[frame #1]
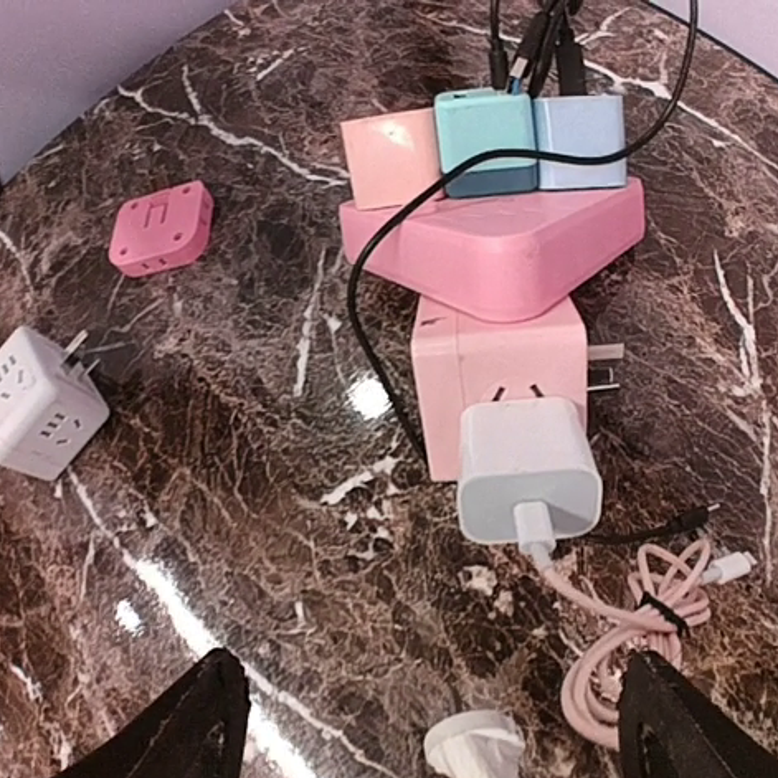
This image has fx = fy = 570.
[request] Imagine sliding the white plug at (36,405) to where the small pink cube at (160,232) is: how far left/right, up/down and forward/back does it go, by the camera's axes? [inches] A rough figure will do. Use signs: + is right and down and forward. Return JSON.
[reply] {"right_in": 1, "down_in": -4, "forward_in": 3}
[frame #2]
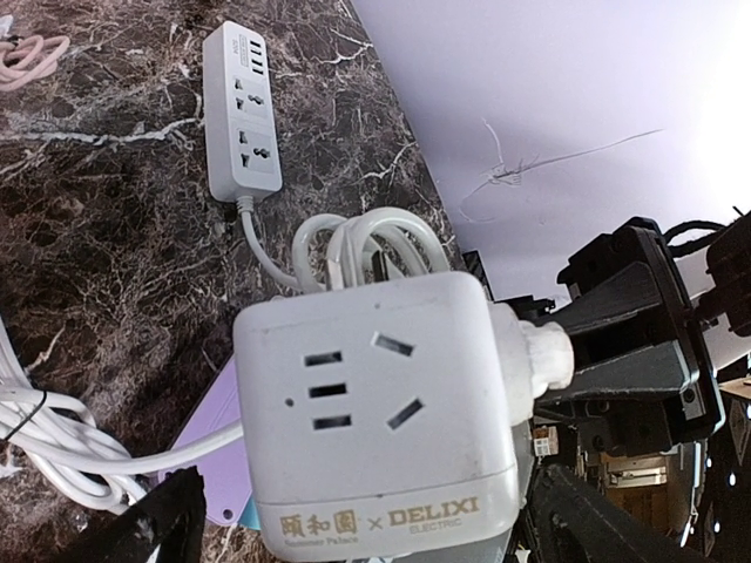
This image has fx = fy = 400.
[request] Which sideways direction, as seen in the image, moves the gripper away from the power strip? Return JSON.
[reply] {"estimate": "right"}
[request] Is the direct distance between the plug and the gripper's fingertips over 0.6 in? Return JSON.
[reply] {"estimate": true}
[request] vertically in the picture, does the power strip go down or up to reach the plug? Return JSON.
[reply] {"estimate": "down"}
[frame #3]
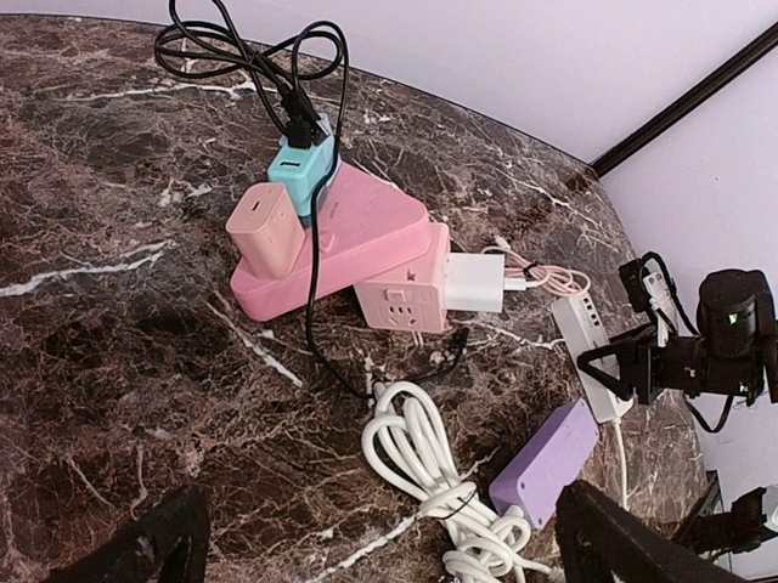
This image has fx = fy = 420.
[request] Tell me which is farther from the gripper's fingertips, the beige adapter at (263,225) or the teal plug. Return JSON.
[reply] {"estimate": "teal plug"}
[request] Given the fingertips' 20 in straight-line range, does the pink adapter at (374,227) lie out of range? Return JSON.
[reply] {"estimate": false}
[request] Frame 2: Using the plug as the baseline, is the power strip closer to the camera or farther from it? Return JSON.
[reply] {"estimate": "farther"}
